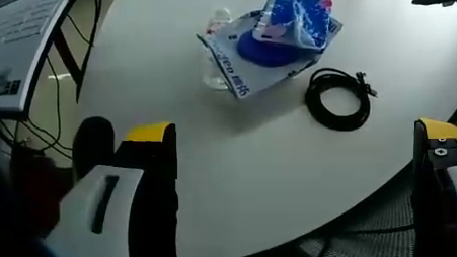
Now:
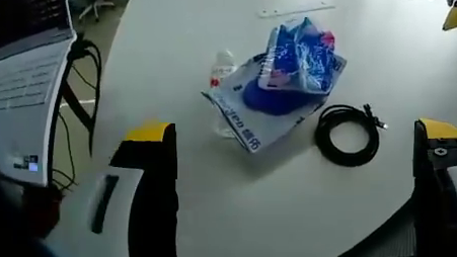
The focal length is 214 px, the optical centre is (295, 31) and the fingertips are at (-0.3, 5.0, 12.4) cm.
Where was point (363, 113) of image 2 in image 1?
[355, 80]
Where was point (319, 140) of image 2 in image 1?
[309, 101]
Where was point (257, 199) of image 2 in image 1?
[246, 152]
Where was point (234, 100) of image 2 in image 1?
[228, 47]
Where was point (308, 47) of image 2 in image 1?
[305, 8]
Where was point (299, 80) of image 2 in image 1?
[294, 31]
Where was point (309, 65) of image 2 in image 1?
[305, 23]
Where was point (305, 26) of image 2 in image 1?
out of view
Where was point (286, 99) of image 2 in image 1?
[279, 52]
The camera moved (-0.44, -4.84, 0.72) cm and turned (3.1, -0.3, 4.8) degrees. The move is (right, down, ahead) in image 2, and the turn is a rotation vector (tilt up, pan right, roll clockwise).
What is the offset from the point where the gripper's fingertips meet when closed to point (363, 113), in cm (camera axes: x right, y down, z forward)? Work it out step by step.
In image 1: (355, 80)
Lens distortion: too large to triangulate
Depth ≈ 33.7 cm
Right of the camera ≈ 11.8 cm
Down from the camera ≈ 14.3 cm
Offset = (right, down, depth) − fingertips = (11.8, 14.3, 33.7) − (-0.3, 5.0, 12.4) = (12.1, 9.3, 21.3) cm
Between the fingers? no
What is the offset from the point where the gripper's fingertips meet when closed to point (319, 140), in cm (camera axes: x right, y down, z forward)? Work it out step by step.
In image 1: (309, 101)
Lens distortion: too large to triangulate
Depth ≈ 29.3 cm
Right of the camera ≈ 3.7 cm
Down from the camera ≈ 16.5 cm
Offset = (right, down, depth) − fingertips = (3.7, 16.5, 29.3) − (-0.3, 5.0, 12.4) = (4.0, 11.5, 16.9) cm
Between the fingers? no
